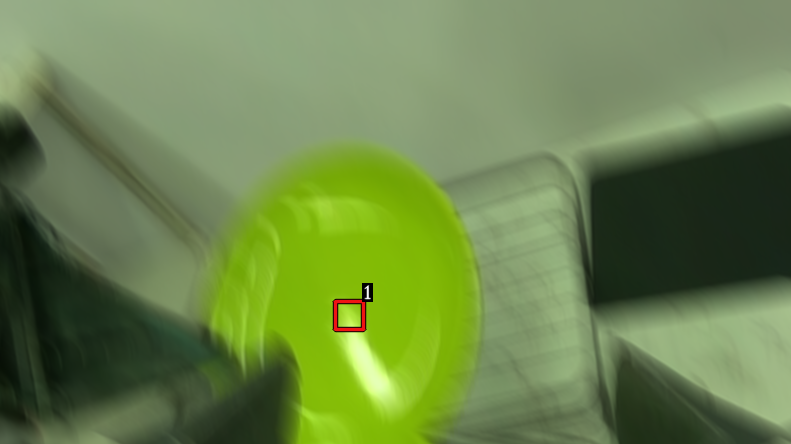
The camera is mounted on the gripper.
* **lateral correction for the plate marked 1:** left
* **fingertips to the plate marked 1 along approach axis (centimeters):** 10.5
